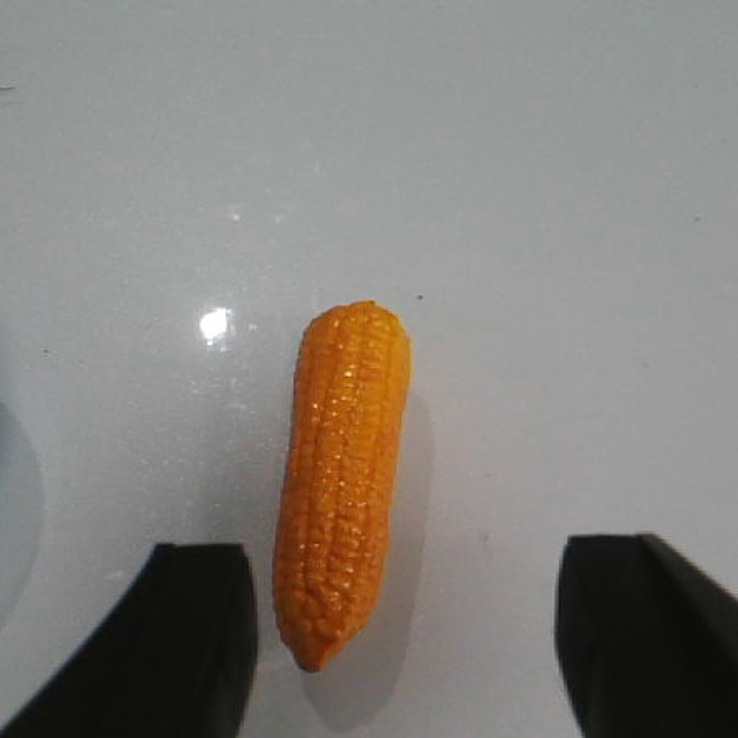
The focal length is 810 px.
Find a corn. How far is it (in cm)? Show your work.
Location: (354, 360)
Edges: (315, 670), (361, 303)
Apparent size = sqrt((361 - 315)^2 + (670 - 303)^2) = 370 px
Actual size ≈ 13.4 cm
Depth = focal length * actual size / apparent size = 810 * 13.4 / 370 = 29.3 cm
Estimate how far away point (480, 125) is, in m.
0.411
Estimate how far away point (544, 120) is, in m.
0.412
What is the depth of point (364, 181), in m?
0.395
